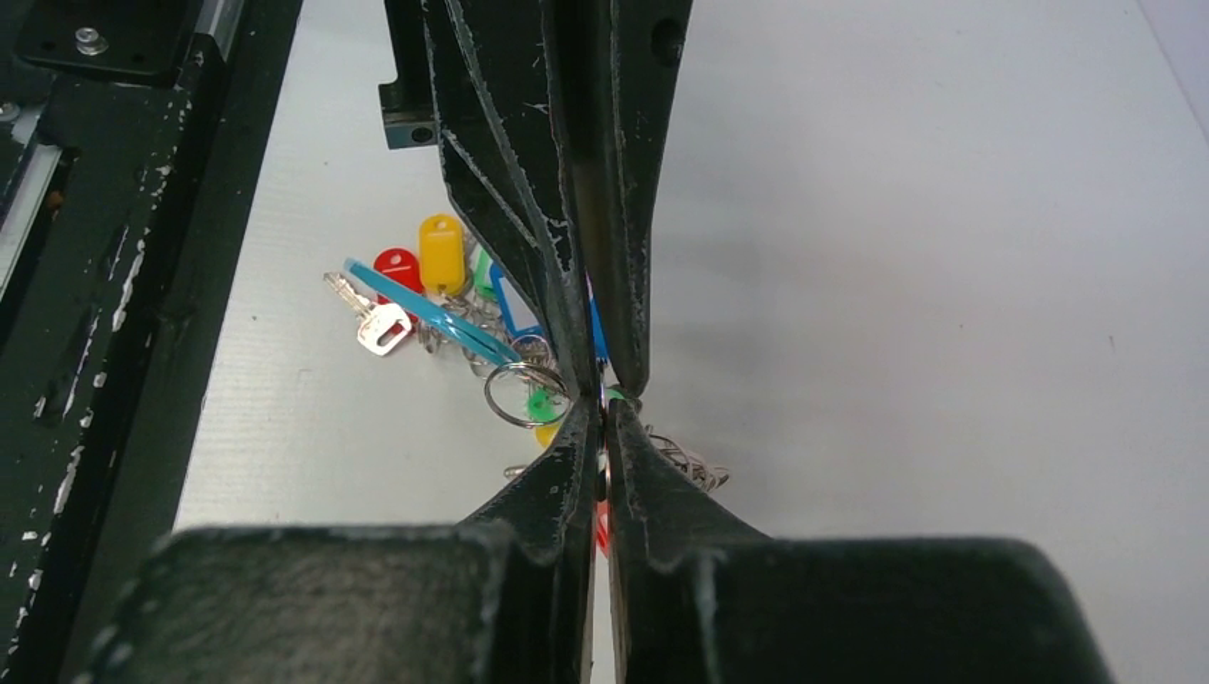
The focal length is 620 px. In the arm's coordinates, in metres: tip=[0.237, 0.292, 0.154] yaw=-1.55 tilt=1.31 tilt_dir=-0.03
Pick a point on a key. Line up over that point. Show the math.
Key: at (379, 317)
Where the gripper would land: (547, 507)
Offset right in the image ≈ -0.086 m
Offset up in the image ≈ 0.090 m
Image right, in the arm's axes = (cos(yaw), sin(yaw)) = (cos(-1.55), sin(-1.55)) = (0.021, -1.000)
Image up, in the arm's axes = (-sin(yaw), cos(yaw)) = (1.000, 0.021)
Move = offset right × image right + offset up × image up = -0.086 × (0.021, -1.000) + 0.090 × (1.000, 0.021) = (0.088, 0.088) m
New position = tip + move = (0.237, 0.292) + (0.088, 0.088) = (0.325, 0.380) m
Length of the move = √(0.088² + 0.088²) = 0.124 m
Lined up before the move (within 0.02 m)? 0.124 ≥ 0.02, so no
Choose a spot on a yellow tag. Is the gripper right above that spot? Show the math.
Yellow tag: at (442, 250)
Where the gripper would land: (547, 507)
Offset right in the image ≈ -0.059 m
Offset up in the image ≈ 0.128 m
Image right, in the arm's axes = (cos(yaw), sin(yaw)) = (cos(-1.55), sin(-1.55)) = (0.021, -1.000)
Image up, in the arm's axes = (-sin(yaw), cos(yaw)) = (1.000, 0.021)
Move = offset right × image right + offset up × image up = -0.059 × (0.021, -1.000) + 0.128 × (1.000, 0.021) = (0.127, 0.062) m
New position = tip + move = (0.237, 0.292) + (0.127, 0.062) = (0.364, 0.354) m
Length of the move = √(0.127² + 0.062²) = 0.141 m
Lined up (within 0.02 m)? 0.141 ≥ 0.02, so no
